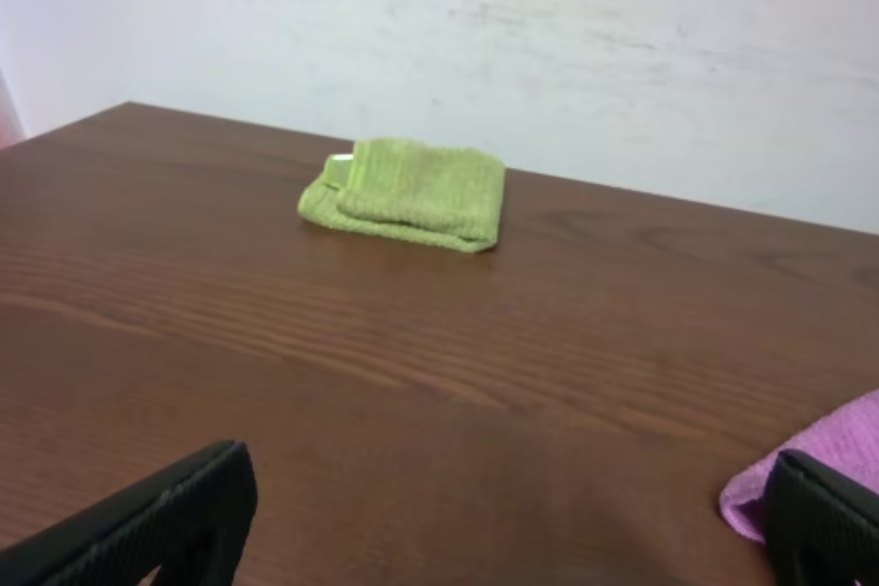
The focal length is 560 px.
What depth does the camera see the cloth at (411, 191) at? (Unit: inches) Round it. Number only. 19
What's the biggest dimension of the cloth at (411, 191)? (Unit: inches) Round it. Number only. 6
